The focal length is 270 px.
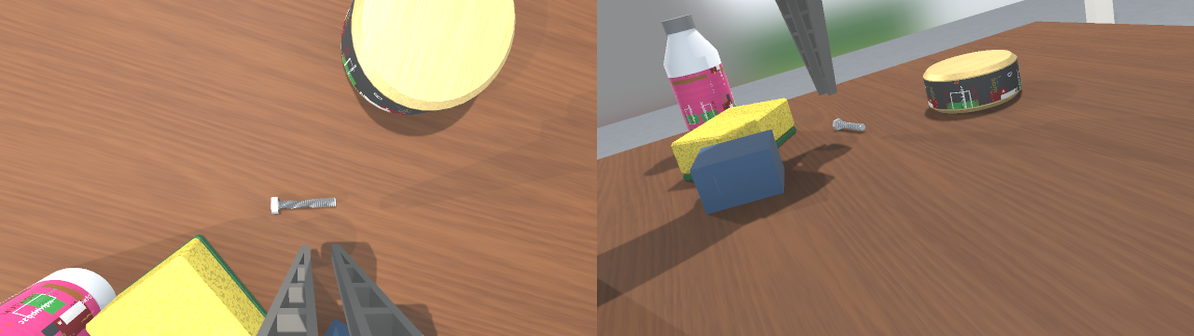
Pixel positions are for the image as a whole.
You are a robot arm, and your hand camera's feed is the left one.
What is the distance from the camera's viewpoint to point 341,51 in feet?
0.547

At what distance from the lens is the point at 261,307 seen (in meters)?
0.181

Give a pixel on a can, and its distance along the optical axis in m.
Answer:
(425,50), 0.135 m

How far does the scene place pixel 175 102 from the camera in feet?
0.544

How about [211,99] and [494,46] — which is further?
[211,99]

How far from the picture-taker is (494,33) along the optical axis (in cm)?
13.5

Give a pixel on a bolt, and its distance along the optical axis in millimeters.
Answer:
(300, 203), 170 millimeters

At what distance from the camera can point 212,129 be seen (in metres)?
0.169

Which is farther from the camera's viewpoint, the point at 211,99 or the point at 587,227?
the point at 587,227

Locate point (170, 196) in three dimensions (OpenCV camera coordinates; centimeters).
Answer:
(-8.2, 1.8, 17.2)

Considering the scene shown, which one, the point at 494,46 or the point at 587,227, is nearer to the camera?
the point at 494,46

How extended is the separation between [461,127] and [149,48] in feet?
0.659

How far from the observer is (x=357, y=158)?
17.5 centimetres

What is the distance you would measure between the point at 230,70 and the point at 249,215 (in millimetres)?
92

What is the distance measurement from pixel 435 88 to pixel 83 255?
23.2 cm

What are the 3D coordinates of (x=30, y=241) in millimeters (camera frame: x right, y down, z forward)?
(-170, 46, 171)

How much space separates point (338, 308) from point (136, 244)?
0.462ft

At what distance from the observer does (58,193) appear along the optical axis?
16.9cm

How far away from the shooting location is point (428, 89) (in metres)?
0.137
